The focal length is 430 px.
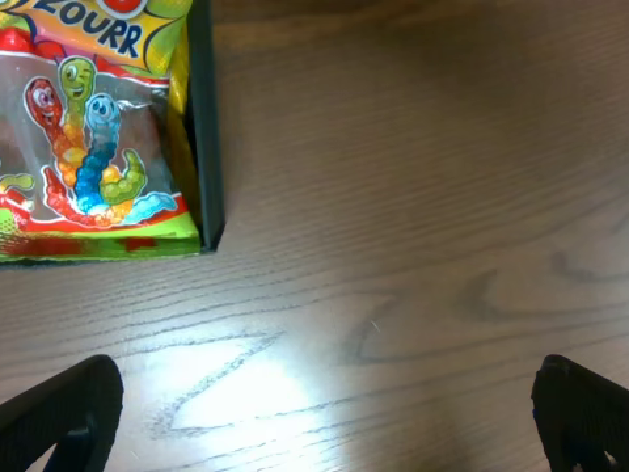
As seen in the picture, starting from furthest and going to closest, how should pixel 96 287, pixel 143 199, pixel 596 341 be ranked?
pixel 596 341, pixel 96 287, pixel 143 199

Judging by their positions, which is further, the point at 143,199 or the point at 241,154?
the point at 241,154

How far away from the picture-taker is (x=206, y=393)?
295 millimetres

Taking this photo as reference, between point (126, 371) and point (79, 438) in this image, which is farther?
point (126, 371)

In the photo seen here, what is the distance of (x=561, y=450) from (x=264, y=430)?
25.8 centimetres

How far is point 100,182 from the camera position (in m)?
0.188

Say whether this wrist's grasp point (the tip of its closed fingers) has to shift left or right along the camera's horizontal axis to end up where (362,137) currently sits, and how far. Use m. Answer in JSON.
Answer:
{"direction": "right", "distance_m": 0.030}

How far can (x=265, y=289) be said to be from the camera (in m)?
0.289

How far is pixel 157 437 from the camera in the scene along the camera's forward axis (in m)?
0.295

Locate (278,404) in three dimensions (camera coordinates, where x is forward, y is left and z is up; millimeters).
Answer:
(304, 25, -120)

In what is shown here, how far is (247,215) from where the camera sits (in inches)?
11.01

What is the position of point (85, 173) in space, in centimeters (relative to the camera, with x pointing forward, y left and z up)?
(18.7, 9.9, 2.7)

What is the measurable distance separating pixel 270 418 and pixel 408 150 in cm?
21.3

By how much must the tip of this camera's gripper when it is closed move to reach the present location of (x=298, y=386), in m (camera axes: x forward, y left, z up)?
(0.209, 0.014, -0.073)

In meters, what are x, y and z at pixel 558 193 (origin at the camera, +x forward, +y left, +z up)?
(0.310, -0.182, 0.032)

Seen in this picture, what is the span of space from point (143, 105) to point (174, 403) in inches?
7.83

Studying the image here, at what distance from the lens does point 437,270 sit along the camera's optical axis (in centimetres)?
30.6

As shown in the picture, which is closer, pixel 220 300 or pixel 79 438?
pixel 79 438

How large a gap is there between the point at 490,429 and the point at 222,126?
0.306 meters

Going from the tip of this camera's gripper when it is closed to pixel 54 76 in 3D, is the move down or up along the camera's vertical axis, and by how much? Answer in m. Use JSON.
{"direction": "up", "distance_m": 0.103}

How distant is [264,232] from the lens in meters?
0.283

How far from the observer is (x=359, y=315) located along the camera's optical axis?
302 millimetres

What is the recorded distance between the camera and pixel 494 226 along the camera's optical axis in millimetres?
307

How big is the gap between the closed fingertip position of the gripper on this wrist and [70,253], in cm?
15.5

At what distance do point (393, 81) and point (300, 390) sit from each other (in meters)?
0.223

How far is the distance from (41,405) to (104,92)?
15.9cm

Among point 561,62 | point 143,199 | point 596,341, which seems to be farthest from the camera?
point 596,341
